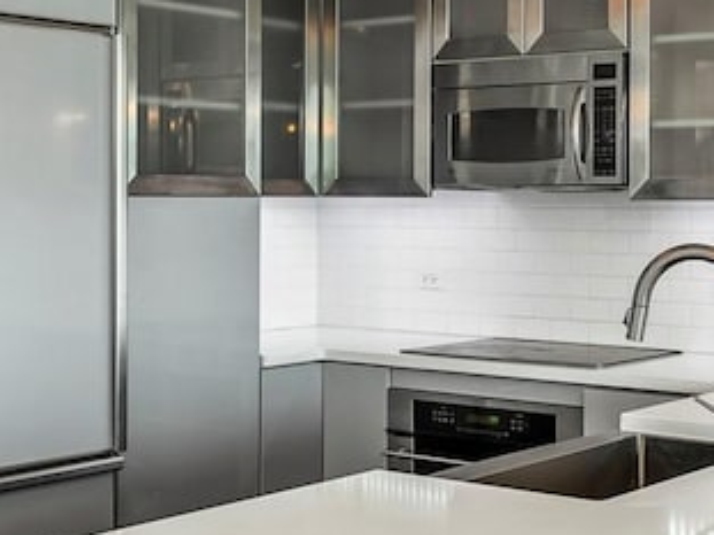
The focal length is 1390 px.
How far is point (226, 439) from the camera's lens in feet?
15.1

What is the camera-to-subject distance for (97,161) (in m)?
4.08

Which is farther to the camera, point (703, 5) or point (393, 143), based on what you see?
point (393, 143)

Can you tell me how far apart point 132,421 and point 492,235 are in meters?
1.62

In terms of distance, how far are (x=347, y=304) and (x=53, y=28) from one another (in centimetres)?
206

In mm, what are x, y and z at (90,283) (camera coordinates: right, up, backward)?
(-762, -44, -4088)

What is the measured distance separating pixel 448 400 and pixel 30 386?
1.35 meters

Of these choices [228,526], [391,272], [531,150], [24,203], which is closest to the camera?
[228,526]

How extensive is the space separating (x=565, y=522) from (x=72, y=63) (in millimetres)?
2383

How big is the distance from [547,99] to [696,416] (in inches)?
66.1

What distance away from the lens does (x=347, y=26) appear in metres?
5.19

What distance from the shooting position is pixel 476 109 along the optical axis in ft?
15.7

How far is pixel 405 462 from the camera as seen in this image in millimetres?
4733

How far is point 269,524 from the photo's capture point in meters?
2.15

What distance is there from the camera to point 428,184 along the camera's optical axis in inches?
195

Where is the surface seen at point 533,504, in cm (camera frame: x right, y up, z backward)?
(29, -39, -229)

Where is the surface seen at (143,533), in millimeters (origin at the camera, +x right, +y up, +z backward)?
(-308, -386, -2083)

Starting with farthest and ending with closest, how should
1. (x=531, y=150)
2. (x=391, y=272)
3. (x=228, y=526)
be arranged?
(x=391, y=272)
(x=531, y=150)
(x=228, y=526)

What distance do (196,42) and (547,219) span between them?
1448mm

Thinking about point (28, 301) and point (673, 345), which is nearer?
point (28, 301)

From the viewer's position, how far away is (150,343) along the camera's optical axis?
4.30 meters

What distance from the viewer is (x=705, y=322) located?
182 inches

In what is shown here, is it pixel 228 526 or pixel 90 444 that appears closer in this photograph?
pixel 228 526
